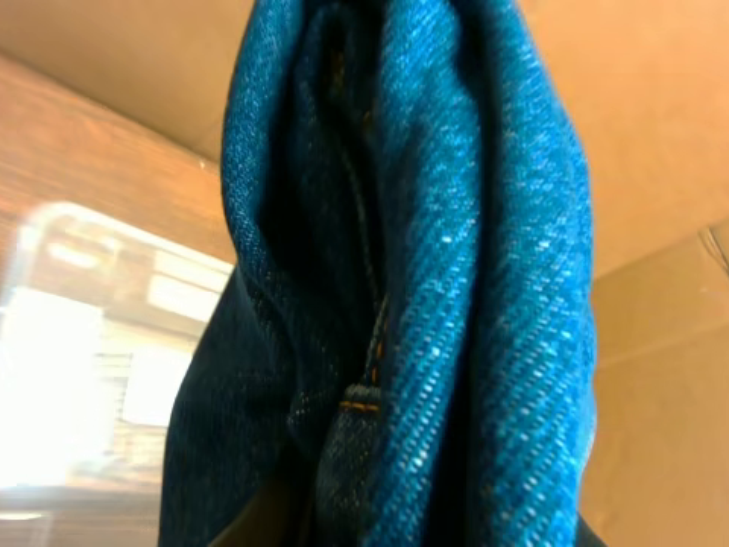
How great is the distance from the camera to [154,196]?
0.57 m

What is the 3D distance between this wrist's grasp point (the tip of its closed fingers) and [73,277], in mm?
435

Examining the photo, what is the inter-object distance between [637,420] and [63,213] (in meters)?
0.95

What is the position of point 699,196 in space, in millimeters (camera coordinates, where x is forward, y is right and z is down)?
(766, 555, -128)

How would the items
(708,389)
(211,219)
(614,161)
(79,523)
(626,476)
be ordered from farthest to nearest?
1. (626,476)
2. (708,389)
3. (614,161)
4. (211,219)
5. (79,523)

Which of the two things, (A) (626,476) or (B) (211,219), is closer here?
(B) (211,219)

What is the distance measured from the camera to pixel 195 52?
0.53 meters

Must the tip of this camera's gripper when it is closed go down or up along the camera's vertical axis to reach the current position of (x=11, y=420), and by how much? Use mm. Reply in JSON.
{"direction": "down", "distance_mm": 80}

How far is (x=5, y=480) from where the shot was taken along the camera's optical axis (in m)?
0.39

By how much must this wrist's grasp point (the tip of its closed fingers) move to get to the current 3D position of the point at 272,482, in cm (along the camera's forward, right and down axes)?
(-2.3, -2.1, -0.4)

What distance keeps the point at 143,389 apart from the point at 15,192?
0.694 ft

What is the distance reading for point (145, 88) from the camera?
1.845 feet

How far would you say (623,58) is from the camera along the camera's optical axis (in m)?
0.53

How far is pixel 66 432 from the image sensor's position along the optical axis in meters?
0.43

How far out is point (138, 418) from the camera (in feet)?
1.53

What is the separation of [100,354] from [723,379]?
0.91 metres

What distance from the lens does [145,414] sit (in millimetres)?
472

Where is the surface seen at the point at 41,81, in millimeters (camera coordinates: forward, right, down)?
(525, -324, -194)

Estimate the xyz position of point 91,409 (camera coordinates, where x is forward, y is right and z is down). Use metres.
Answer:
(0.445, -0.234, 0.117)

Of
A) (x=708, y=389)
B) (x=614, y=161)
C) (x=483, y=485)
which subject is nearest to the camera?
(x=483, y=485)

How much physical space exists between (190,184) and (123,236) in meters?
0.24

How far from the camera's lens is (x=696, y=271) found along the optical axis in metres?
0.86

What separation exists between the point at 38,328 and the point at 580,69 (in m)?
0.60

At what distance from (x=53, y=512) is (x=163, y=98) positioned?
420 millimetres

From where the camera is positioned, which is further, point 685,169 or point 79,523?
point 685,169

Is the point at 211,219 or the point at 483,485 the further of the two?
the point at 211,219

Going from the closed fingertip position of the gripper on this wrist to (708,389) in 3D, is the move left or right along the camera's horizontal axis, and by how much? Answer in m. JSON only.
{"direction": "right", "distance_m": 0.589}
